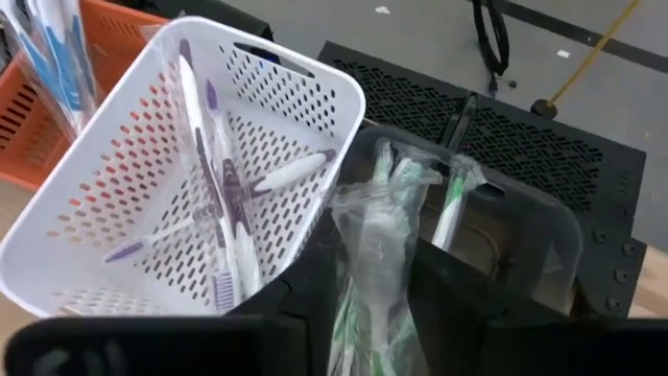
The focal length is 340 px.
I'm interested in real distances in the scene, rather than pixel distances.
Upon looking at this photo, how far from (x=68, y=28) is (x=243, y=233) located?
200mm

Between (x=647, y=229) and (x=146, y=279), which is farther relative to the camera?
(x=647, y=229)

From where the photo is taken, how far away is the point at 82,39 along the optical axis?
258mm

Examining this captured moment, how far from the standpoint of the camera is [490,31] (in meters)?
1.270

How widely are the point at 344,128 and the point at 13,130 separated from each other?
256 millimetres

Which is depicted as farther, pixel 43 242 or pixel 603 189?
pixel 603 189

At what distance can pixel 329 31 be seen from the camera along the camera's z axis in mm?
1327

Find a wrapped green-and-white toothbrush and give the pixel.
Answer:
[378, 274]

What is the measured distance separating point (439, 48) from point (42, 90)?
1.300m

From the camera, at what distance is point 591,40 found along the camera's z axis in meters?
1.298

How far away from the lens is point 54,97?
254mm

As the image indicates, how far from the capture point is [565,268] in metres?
0.209

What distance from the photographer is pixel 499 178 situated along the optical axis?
196 mm

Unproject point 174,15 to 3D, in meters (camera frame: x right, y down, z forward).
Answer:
(-0.148, -0.161, 0.310)

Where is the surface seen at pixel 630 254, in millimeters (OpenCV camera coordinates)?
(200, 43, 227)

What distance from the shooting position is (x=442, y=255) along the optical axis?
0.087 meters

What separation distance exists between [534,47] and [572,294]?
137.8 centimetres

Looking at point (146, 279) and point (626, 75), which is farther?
point (626, 75)

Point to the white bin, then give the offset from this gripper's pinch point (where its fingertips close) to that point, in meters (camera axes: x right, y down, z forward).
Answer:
[124,198], offset (-0.163, -0.012, 0.135)
